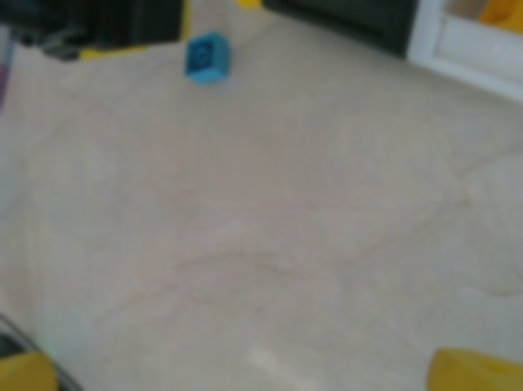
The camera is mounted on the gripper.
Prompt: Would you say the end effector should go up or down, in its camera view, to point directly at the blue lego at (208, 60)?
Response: up

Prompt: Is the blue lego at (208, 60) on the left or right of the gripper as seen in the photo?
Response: left

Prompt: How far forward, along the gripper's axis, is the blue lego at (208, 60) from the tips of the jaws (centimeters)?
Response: 28.0 cm

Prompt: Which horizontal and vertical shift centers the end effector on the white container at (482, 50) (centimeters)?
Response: right by 11.8 cm and up by 6.8 cm

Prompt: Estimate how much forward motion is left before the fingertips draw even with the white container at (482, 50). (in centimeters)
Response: 13.6 cm

